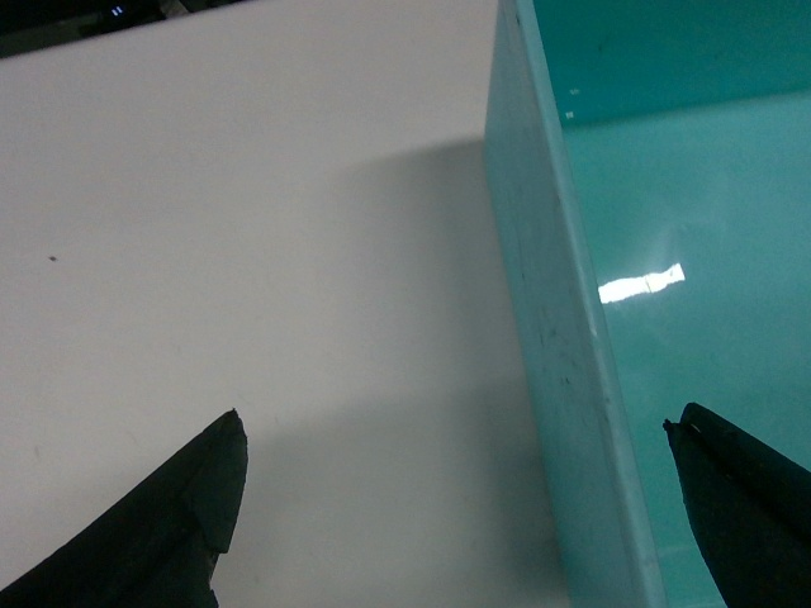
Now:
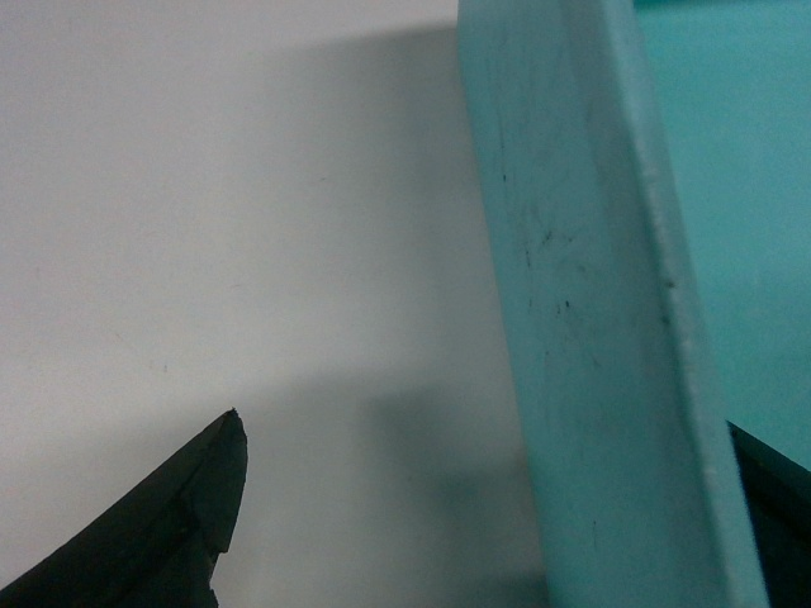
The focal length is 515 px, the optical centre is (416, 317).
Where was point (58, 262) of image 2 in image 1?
[193, 347]
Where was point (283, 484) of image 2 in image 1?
[369, 509]
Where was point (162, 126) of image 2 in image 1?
[262, 236]
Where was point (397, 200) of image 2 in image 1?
[443, 286]
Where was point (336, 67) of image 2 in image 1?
[390, 182]
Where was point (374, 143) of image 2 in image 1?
[423, 241]
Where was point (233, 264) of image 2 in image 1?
[322, 342]
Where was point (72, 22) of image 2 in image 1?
[191, 160]
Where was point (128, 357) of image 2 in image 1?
[249, 417]
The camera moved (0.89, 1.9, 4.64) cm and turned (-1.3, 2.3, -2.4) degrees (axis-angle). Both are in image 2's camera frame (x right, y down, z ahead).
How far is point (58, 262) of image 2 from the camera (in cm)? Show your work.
Same point in image 1: (193, 347)
Lens distortion: small
With the camera's turn undone = (193, 347) rotated by (1.3, -2.3, 2.4) degrees = (167, 326)
Disparity in x = 167 - 58 = 109 px
Pixels from centre = 167 - 416 = -249 px
Depth = (focal length * move right - pixels from centre * move ahead) / disparity = (515 * 0.89 - (-249) * 4.64) / 109 = (458.35 - (-1155.36)) / 109 = 1613.71 / 109 = 14.8 cm
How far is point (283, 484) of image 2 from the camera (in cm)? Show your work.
Same point in image 1: (369, 509)
Lens distortion: small
With the camera's turn undone = (369, 509) rotated by (1.3, -2.3, 2.4) degrees = (341, 494)
Disparity in x = 341 - 283 = 58 px
Pixels from centre = 341 - 416 = -75 px
Depth = (focal length * move right - pixels from centre * move ahead) / disparity = (515 * 0.89 - (-75) * 4.64) / 58 = (458.35 - (-348)) / 58 = 806.35 / 58 = 13.9 cm
